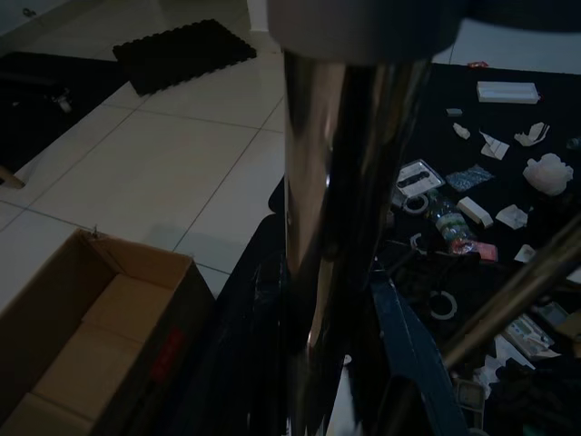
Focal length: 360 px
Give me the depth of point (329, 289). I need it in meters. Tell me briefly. The range from the camera to point (329, 289) is 0.070m.
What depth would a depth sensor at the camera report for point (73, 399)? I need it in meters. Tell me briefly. From where the picture was taken, point (73, 399) is about 0.708m away.
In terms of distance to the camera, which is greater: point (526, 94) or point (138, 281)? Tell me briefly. Out of point (526, 94) and point (138, 281), the one further from the camera is point (526, 94).
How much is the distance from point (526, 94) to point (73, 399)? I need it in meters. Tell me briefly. Point (526, 94) and point (73, 399) are 1.497m apart.
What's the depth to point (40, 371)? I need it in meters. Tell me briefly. In camera coordinates, point (40, 371) has a depth of 0.740m.
